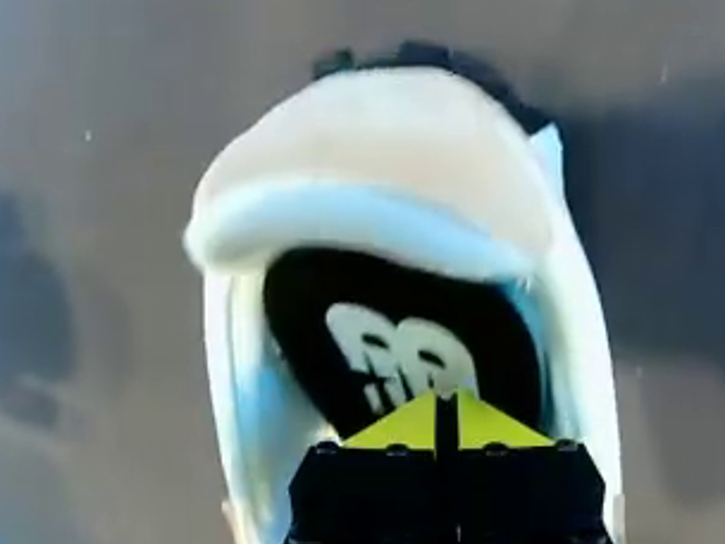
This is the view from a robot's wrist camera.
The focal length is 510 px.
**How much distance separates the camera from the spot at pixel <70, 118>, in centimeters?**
about 20.1 cm

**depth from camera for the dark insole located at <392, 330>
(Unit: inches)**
about 4.0 in

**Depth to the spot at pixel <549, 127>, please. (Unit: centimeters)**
about 15.4 cm

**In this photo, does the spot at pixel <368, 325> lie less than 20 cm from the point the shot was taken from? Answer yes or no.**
yes

